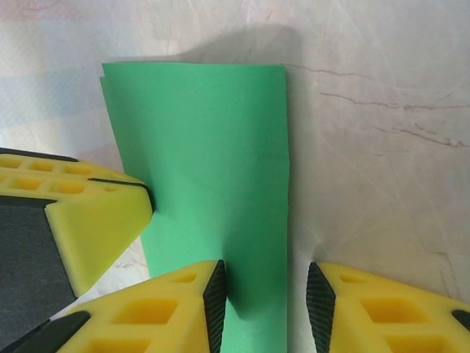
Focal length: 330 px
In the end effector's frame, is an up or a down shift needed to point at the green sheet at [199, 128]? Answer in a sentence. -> In the end effector's frame, the vertical direction toward the green sheet at [199, 128] is up.
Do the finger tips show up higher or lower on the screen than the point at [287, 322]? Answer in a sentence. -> In the image, the finger tips appear higher than the point at [287, 322].
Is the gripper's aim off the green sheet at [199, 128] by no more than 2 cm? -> No
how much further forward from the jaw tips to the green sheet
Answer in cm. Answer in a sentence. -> The approach depth from the fingertips to the green sheet is about 2.5 cm.
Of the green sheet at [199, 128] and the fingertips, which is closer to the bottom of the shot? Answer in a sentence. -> The fingertips are closer to the bottom edge than the green sheet at [199, 128].
